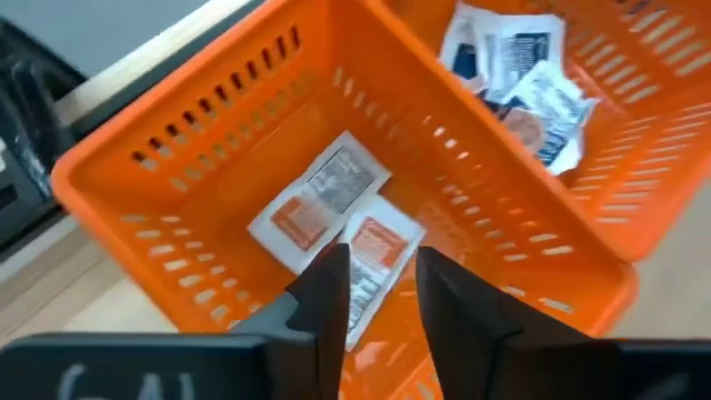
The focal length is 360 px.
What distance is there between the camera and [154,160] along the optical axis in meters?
0.124

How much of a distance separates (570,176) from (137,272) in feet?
0.600

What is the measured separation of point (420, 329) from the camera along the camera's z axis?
0.519ft

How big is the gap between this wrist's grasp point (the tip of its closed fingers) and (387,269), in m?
0.050

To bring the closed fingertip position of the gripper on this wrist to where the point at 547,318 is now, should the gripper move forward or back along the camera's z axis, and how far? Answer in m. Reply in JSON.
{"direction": "back", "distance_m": 0.045}

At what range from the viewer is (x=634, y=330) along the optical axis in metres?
0.170

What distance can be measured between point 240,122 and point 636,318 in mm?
204

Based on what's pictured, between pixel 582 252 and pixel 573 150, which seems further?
pixel 573 150

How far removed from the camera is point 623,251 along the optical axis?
11.3 centimetres

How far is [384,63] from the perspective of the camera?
13.2cm

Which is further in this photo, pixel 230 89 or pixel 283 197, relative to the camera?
pixel 283 197

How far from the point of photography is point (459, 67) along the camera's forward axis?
0.174m

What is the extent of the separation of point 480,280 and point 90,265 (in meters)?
0.157

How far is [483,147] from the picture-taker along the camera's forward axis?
0.125 meters

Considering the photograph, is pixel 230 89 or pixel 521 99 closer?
pixel 230 89

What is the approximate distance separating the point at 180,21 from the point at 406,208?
0.141 meters

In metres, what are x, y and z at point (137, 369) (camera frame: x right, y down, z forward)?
(-0.021, 0.016, 0.034)

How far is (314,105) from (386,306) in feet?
0.317

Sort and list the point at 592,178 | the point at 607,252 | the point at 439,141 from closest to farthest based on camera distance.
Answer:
the point at 607,252 < the point at 439,141 < the point at 592,178

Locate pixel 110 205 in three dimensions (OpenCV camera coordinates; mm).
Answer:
(-76, 1, 110)

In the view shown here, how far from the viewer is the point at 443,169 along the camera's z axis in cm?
15.4

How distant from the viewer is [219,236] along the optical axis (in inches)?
5.99

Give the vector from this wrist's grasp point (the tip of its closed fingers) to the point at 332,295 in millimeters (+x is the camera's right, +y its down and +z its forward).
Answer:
(-15, -1, -37)

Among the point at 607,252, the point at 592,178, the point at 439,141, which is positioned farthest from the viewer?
the point at 592,178

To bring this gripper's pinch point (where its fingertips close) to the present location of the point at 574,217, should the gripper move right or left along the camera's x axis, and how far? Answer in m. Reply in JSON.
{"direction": "right", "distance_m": 0.060}

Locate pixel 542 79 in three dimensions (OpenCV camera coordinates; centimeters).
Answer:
(9.1, -6.1, 17.6)
